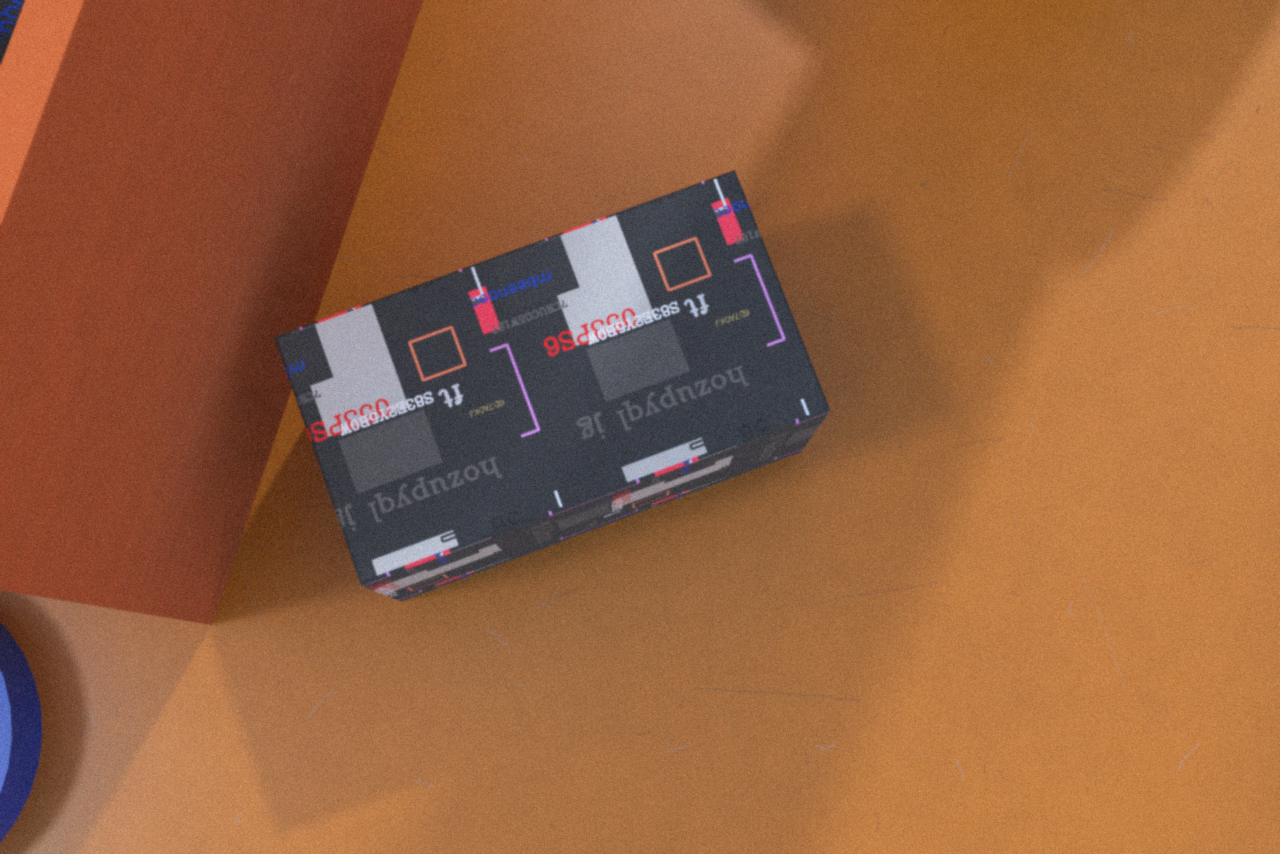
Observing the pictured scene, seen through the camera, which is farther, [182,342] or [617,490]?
[617,490]

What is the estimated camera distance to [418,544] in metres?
0.415

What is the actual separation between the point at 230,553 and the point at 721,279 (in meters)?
0.163

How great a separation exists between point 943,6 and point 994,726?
21.2cm

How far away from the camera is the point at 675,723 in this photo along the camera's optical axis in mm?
483

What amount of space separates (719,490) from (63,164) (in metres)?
0.241

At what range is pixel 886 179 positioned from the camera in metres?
0.507

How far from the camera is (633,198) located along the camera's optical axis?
1.659 feet

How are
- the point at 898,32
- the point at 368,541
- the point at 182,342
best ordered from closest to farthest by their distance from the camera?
the point at 182,342 → the point at 368,541 → the point at 898,32

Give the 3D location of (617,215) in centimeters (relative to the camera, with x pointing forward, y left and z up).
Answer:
(42.7, 0.6, 5.2)

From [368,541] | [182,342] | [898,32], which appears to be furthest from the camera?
[898,32]

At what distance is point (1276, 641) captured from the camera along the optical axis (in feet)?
1.597

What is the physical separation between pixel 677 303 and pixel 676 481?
0.166ft

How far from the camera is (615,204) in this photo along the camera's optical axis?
0.505m

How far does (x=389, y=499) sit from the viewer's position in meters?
0.416

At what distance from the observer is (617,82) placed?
511mm

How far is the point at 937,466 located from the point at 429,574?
150 millimetres

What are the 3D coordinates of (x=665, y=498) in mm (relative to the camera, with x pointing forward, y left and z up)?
(480, -7, -20)

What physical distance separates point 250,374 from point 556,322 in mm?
85

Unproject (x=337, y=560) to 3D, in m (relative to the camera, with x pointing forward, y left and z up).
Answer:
(0.489, 0.086, -0.038)

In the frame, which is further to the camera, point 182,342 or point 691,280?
point 691,280

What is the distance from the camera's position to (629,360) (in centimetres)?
42.2
